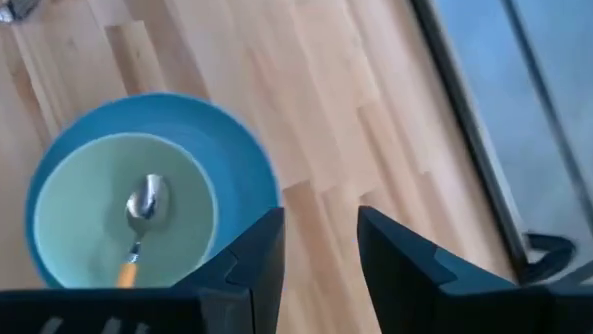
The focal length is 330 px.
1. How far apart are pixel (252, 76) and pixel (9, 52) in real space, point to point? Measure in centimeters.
26.8 cm
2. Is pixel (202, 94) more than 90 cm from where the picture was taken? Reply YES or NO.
NO
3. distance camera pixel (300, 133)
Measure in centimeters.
42.4 cm
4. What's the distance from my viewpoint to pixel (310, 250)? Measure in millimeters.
408 mm
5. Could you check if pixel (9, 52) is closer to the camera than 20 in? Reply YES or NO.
YES
